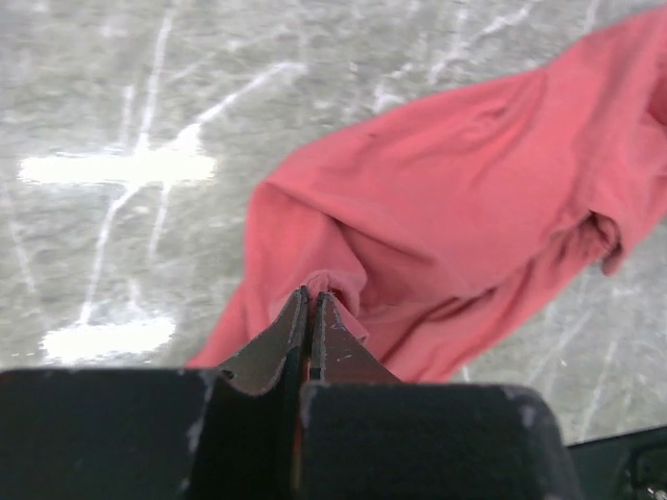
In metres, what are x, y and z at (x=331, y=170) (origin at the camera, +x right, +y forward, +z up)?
(0.000, 0.261, 0.053)

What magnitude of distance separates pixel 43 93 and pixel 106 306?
135 mm

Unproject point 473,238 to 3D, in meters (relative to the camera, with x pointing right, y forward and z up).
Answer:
(0.101, 0.290, 0.010)

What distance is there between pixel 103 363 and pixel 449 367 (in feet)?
0.781

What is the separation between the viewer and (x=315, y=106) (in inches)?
11.02

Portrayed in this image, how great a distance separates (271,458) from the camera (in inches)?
2.37

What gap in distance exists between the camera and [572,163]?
0.927 feet

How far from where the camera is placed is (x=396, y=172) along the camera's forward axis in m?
0.284

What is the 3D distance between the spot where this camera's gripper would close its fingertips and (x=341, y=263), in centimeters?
10.5

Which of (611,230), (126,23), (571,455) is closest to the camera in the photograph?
(126,23)

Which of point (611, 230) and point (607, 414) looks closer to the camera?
point (611, 230)

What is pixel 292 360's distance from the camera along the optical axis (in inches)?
3.37

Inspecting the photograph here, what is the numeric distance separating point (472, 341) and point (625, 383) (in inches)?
6.92

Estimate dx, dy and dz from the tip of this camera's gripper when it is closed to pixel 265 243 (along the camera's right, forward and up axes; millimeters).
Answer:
(-36, 104, 24)

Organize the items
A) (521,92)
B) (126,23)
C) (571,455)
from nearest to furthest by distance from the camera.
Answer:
(126,23) → (521,92) → (571,455)

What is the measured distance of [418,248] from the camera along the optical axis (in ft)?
0.877

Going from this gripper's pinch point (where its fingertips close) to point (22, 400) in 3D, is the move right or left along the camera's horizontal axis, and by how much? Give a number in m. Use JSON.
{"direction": "left", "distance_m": 0.019}

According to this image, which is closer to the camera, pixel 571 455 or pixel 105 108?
pixel 105 108

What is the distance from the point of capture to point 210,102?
26.4 cm

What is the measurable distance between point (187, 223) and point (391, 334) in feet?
0.523

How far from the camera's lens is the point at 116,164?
0.834ft

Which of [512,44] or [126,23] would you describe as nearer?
[126,23]

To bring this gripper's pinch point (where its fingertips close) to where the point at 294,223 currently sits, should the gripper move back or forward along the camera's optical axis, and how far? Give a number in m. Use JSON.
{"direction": "forward", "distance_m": 0.104}

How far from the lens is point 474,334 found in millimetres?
300

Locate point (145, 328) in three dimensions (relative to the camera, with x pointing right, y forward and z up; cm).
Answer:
(-12.2, 26.5, -5.0)

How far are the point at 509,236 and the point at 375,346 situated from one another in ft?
0.400

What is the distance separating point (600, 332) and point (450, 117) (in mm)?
229
